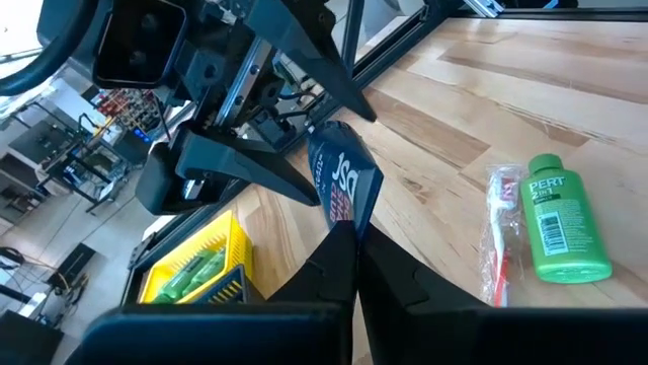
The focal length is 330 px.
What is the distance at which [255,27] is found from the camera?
156mm

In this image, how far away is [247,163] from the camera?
0.580 ft

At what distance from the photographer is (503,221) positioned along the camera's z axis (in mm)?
249

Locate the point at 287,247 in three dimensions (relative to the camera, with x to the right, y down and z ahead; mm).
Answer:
(-48, 77, 409)

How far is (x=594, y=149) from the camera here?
25.5 cm

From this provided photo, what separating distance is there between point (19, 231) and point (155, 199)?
557.4cm

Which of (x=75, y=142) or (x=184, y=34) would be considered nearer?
(x=184, y=34)

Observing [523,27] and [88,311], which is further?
[88,311]

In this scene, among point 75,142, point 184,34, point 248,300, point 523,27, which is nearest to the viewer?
point 184,34

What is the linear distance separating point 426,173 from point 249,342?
13.21 inches

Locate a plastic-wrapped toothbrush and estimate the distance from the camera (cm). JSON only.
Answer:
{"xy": [498, 233], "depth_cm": 24.6}

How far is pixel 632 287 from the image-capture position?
0.187m

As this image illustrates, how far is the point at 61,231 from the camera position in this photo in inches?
177.43

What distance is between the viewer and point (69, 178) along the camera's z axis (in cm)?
457.5

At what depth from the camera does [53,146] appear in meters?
4.376

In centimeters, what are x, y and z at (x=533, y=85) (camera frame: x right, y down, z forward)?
(21.7, -10.5, 34.2)

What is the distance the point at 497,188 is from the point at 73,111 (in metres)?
5.607

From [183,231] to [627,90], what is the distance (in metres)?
0.638
